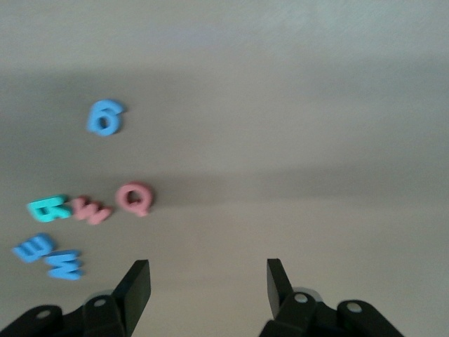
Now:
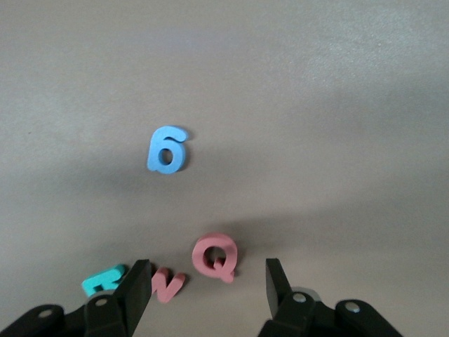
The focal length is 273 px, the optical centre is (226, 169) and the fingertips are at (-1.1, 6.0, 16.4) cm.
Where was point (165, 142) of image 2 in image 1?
[102, 112]
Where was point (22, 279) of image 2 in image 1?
out of view
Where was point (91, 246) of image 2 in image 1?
[37, 178]
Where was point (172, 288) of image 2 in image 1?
[101, 215]
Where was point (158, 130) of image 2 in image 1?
[98, 102]
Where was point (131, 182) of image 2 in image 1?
[71, 138]
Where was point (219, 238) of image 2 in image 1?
[140, 185]
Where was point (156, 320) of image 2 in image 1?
[87, 236]
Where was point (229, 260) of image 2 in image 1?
[145, 201]
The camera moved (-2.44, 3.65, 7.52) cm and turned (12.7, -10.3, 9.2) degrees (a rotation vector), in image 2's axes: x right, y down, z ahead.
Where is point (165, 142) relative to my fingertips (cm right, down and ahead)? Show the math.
Same point in image 1: (102, 112)
Lens distortion: small
Corrected for the turn = (102, 112) rotated by (-12.7, 10.3, -9.2) degrees = (156, 190)
Shift in y = 190 - 142 = 48 px
Pixels from centre = 190 - 169 = 21 px
Depth = (focal length * move down - pixels from centre * move ahead) / shift = (273 * 3.65 - 21 * 7.52) / 48 = (996.45 - 157.92) / 48 = 838.53 / 48 = 17.5 cm
Right of the camera = (x - centre x) * depth / focal length = (165 - 226) * 17.5 / 273 = -3.9 cm
Down from the camera = (y - centre y) * depth / focal length = (142 - 169) * 17.5 / 273 = -1.7 cm
From the fingertips = (right, down, depth) - fingertips = (-3.9, -1.7, 17.5) - (-1.1, 6.0, 16.4) = (-2.8, -7.7, 1.1) cm
Between the fingers? no
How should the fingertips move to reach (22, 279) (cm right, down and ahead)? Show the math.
Same point in image 1: out of view, so can't triangulate
Depth: about 22.0 cm
Right of the camera: about -16.7 cm
Down from the camera: about 9.0 cm
From the fingertips = (right, down, depth) - fingertips = (-16.7, 9.0, 22.0) - (-1.1, 6.0, 16.4) = (-15.6, 3.0, 5.6) cm
Between the fingers? no
